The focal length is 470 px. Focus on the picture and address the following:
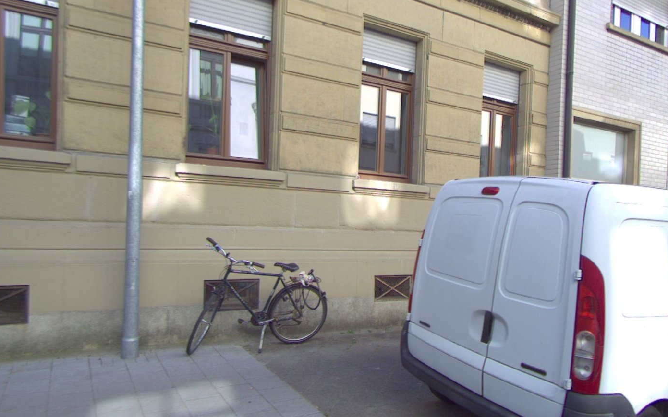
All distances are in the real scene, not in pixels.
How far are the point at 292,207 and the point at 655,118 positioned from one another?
8070mm

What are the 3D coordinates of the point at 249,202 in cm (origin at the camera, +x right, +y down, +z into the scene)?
(-99, -6, 559)

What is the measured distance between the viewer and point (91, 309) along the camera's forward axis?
4635 mm

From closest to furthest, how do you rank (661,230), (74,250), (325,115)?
(661,230), (74,250), (325,115)

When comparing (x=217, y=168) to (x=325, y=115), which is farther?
(x=325, y=115)

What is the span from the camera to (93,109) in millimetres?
4783

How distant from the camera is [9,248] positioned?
441 cm

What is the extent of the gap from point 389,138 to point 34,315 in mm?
9015

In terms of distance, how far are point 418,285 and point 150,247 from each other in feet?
9.85

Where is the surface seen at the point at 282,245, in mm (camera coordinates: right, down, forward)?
(-625, 431, 5719)

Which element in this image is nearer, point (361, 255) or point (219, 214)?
point (219, 214)

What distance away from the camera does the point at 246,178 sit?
553 centimetres

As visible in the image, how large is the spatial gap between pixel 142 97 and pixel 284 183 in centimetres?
177

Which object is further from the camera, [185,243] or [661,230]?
[185,243]

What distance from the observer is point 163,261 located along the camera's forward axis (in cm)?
503

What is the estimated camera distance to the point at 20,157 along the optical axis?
14.6 ft

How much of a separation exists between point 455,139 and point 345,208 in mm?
2224

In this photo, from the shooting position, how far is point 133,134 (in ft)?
15.2

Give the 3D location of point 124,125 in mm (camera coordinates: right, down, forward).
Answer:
(-2164, -817, 4973)

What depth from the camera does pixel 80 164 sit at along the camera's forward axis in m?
4.70

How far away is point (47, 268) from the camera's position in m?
4.46

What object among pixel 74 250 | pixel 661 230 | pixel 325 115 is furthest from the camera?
pixel 325 115

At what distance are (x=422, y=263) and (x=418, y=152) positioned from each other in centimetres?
372
